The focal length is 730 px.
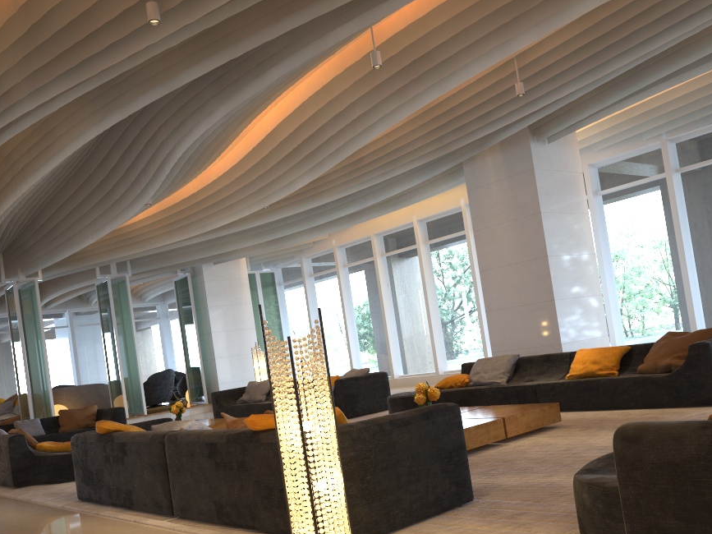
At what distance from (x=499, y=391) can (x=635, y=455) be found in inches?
233

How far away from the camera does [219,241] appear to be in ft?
51.8

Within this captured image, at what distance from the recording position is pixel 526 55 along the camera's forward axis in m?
8.28

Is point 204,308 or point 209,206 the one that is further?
point 204,308

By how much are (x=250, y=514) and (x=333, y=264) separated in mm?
14065

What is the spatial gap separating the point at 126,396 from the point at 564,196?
1048 cm

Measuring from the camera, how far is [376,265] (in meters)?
16.5

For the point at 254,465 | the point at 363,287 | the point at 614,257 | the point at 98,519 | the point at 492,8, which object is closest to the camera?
the point at 254,465

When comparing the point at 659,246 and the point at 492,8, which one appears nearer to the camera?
the point at 492,8

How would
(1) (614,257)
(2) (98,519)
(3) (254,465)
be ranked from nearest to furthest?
(3) (254,465)
(2) (98,519)
(1) (614,257)

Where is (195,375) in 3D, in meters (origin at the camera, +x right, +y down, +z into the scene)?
(-3.92, 2.64, 17.69)

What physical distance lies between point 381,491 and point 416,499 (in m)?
0.25

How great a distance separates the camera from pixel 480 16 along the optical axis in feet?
22.1

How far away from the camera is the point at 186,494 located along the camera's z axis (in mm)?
4605

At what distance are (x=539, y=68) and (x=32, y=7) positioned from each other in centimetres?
519

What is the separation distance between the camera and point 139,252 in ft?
49.4

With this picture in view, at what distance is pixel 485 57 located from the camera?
24.0ft

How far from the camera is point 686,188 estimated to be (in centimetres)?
1145

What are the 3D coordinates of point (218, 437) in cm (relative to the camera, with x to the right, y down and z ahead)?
(-82, 102, 429)

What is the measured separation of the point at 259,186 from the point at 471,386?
4.80 m

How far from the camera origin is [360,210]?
1449 centimetres

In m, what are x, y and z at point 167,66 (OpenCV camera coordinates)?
(-1.66, -1.76, 6.58)

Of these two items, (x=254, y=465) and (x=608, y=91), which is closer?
(x=254, y=465)
